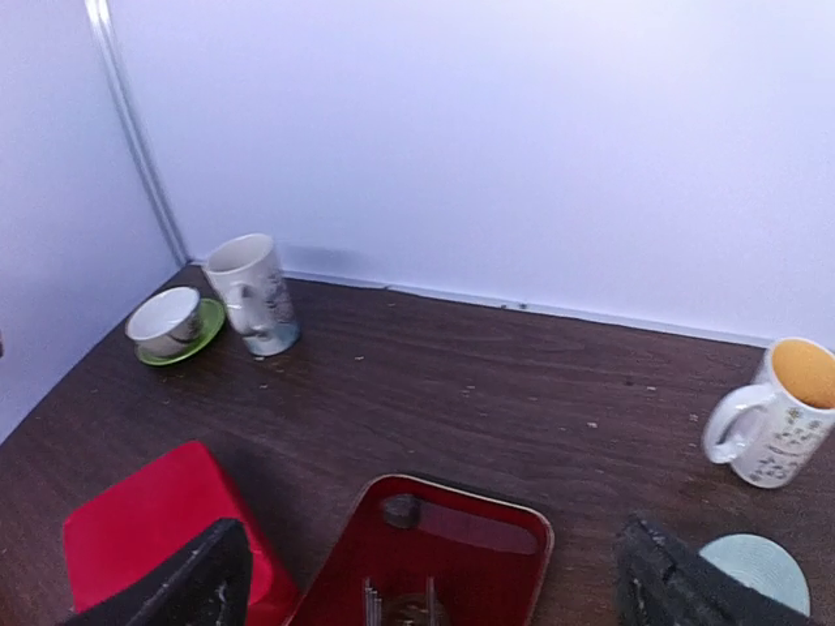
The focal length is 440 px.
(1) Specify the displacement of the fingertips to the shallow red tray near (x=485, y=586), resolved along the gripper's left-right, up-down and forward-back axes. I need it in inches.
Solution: right 1.8in / down 9.1in / forward 4.9in
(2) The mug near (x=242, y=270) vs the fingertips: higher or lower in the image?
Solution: higher
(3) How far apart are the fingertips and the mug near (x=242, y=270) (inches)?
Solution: 17.4in
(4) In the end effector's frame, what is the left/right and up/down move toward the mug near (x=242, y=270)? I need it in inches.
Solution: left 8.2in / down 2.4in
